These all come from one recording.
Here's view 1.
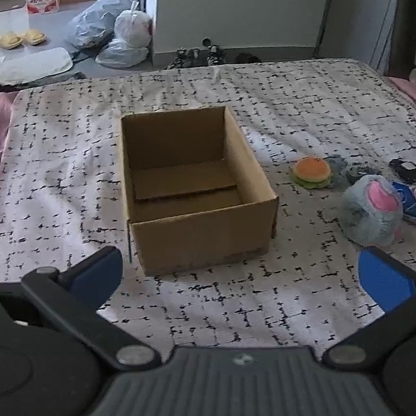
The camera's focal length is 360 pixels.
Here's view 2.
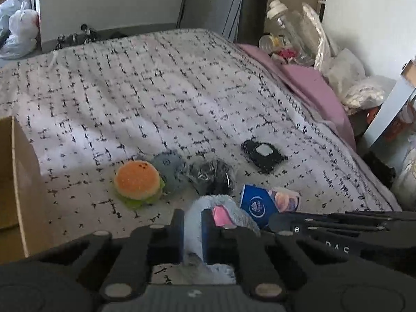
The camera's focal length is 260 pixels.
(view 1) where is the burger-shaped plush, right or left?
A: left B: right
B
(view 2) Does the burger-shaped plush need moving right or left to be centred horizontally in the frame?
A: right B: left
A
